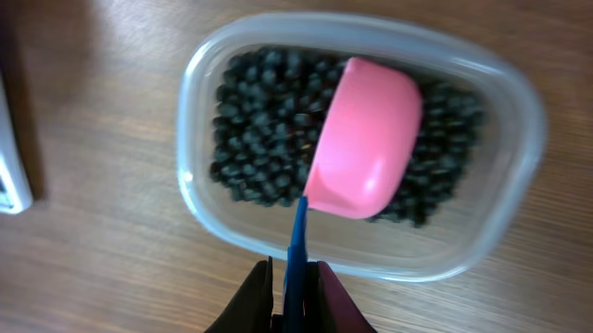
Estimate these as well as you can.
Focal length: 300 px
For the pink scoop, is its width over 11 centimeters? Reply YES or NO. NO
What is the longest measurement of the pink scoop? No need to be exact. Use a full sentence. The longest visible dimension of the pink scoop is 8 centimeters.
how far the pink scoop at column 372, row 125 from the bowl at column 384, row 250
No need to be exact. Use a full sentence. The estimated distance from the bowl at column 384, row 250 to the pink scoop at column 372, row 125 is 13 centimeters.
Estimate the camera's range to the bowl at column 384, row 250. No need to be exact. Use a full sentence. From the viewpoint of this photo, the bowl at column 384, row 250 is 24 centimeters away.
